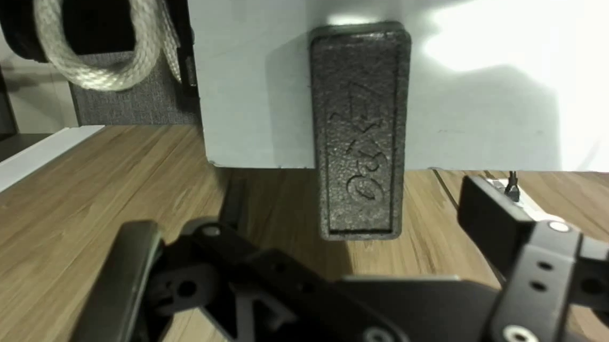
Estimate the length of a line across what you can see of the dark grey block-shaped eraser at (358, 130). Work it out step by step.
Actual size ≈ 5.0 cm
Edges: (313, 131), (405, 130)
Apparent size = sqrt((405 - 313)^2 + (131 - 130)^2) = 92 px
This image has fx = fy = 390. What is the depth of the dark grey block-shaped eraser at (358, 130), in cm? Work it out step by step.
Depth = focal length * actual size / apparent size = 390 * 5.0 / 92 = 21.2 cm
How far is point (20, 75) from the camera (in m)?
1.246
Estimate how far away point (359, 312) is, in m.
0.075
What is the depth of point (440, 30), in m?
0.213
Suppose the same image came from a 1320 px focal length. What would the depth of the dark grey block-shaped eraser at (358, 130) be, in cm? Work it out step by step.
Depth = focal length * actual size / apparent size = 1320 * 5.0 / 92 = 71.7 cm
